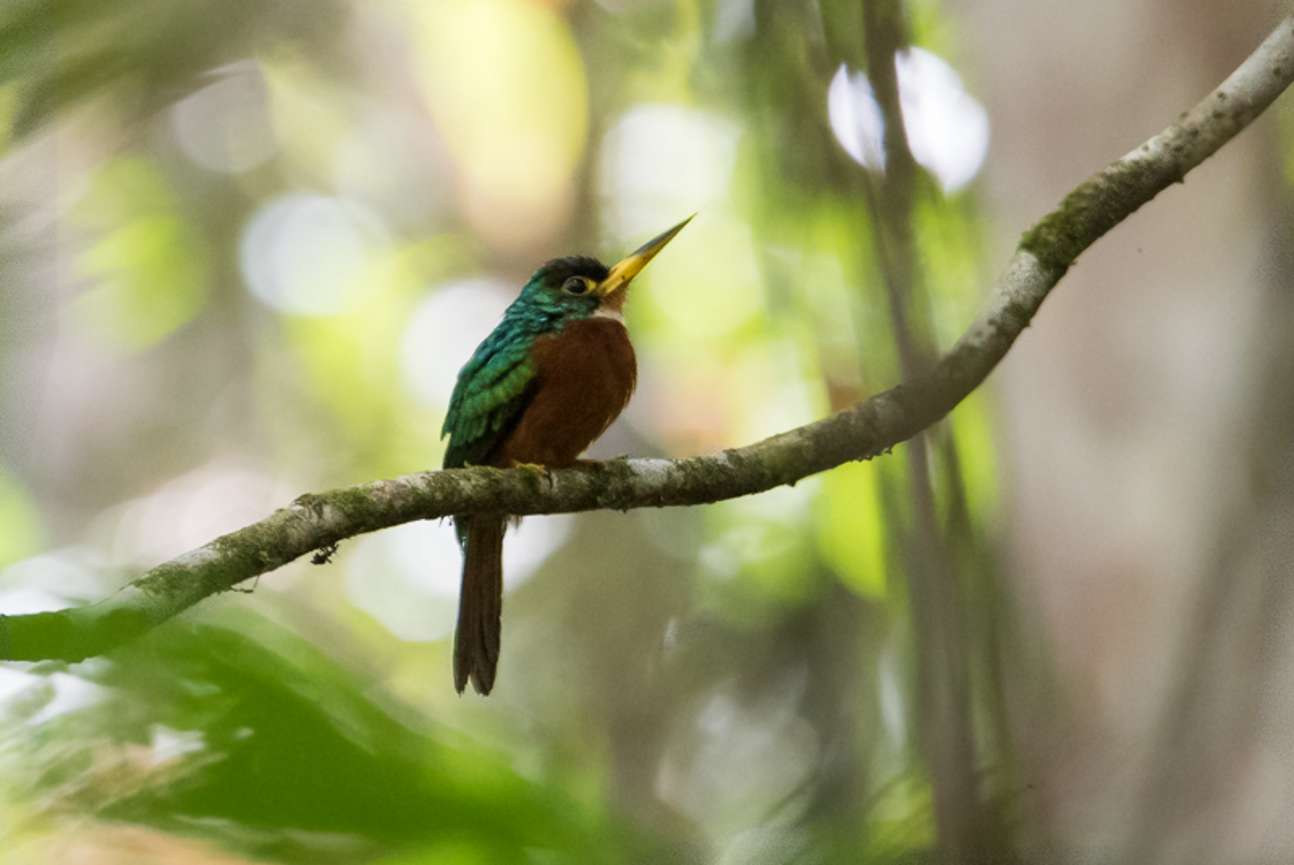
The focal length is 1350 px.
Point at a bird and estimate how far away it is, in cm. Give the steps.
Pixel: (534, 414)
Edges: (456, 689), (592, 259)
Span in pixels = √((592 - 456)² + (689 - 259)²) = 451 px
True span ≈ 18.5 cm
Distance from the camera = focal length × true span / span in pixels = 1350 × 18.5 / 451 = 55.4 cm
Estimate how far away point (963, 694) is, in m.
0.243
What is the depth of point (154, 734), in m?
0.207
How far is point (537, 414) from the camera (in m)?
0.538
